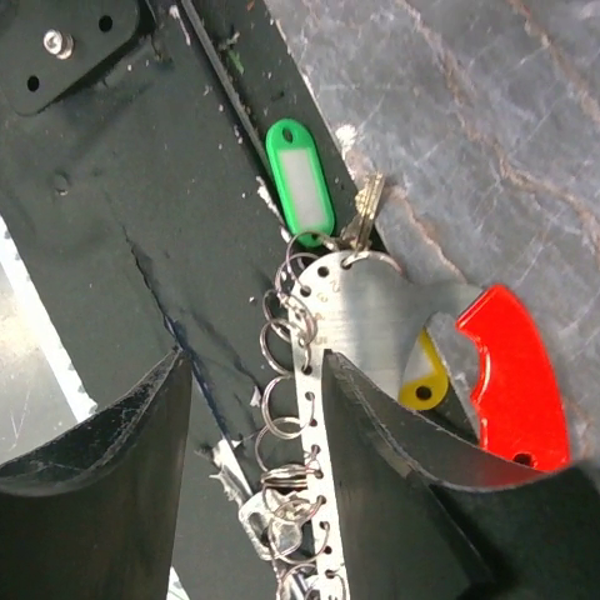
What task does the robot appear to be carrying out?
The robot appears to be handling or reaching for a metal key holder.
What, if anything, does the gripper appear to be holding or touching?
Possibly the perforated metal plate
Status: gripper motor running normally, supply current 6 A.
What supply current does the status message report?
The status message reports a supply current of 6 A.
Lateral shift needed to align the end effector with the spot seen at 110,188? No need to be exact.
59 millimeters left, roughly.
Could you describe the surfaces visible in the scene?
There is a worn black surface beside a grey, marble-patterned surface with lighter veins.
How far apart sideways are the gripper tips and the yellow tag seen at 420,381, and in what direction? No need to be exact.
Around 60 millimeters right.
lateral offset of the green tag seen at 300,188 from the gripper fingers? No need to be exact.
Roughly 16 millimeters right.
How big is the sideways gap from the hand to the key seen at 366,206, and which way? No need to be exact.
I'd say 39 millimeters right.
